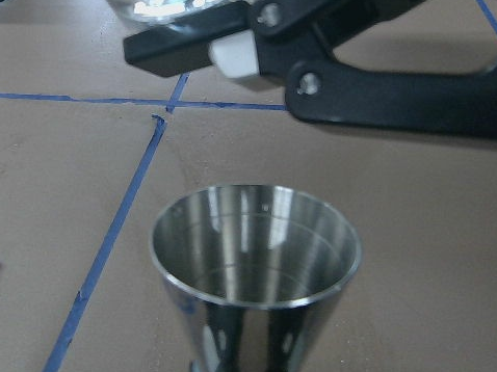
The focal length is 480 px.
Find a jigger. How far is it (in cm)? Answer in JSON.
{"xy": [255, 261], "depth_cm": 19.4}
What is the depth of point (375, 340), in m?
0.317
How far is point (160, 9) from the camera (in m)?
0.128
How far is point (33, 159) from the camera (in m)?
0.501
